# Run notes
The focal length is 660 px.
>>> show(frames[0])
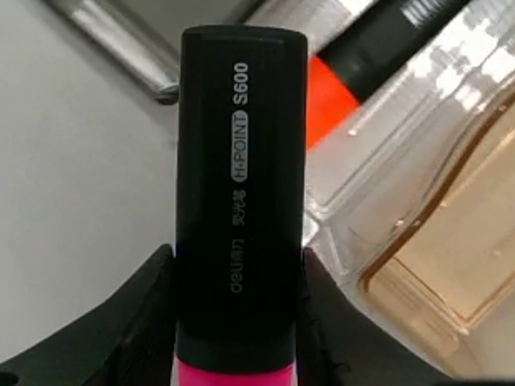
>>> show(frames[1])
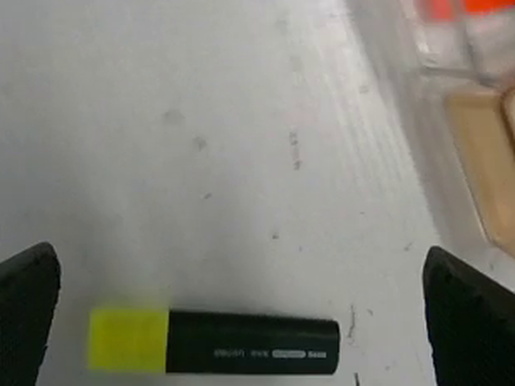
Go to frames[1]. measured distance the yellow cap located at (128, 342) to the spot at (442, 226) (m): 0.142
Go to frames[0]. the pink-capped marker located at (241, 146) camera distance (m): 0.123
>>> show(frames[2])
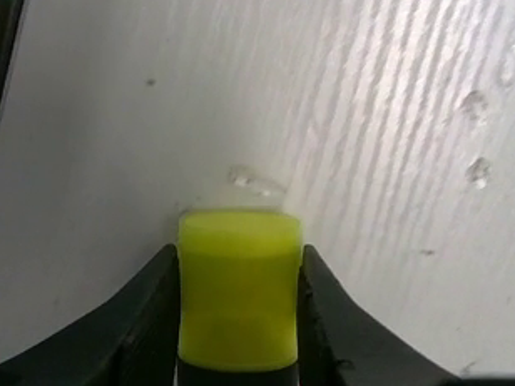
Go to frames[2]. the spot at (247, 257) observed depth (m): 0.135
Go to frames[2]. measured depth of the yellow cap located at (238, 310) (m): 0.136
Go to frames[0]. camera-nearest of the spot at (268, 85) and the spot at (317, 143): spot at (268, 85)
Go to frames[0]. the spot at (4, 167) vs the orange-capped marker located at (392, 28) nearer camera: orange-capped marker located at (392, 28)
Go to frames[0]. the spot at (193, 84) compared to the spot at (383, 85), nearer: spot at (193, 84)
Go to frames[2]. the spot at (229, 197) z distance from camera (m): 0.149
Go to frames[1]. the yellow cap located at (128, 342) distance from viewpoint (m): 0.268
